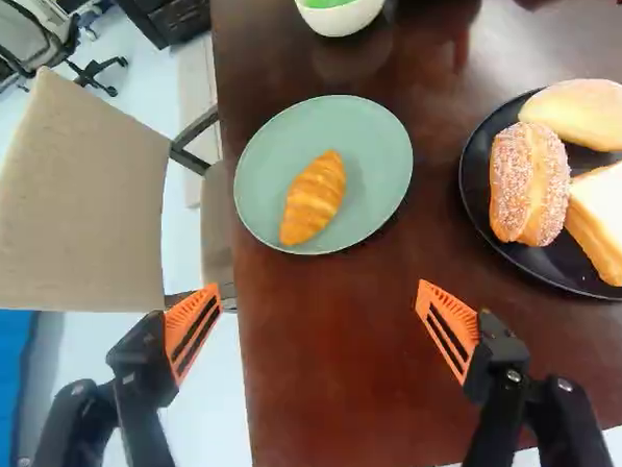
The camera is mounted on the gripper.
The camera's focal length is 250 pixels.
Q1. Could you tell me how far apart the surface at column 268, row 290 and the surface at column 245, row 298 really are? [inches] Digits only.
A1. 1.3

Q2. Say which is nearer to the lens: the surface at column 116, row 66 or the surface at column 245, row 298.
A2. surface at column 245, row 298

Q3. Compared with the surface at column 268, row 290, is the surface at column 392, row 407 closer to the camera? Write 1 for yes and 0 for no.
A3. 1

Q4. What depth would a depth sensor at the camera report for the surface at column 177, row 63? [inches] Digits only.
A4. 82.0

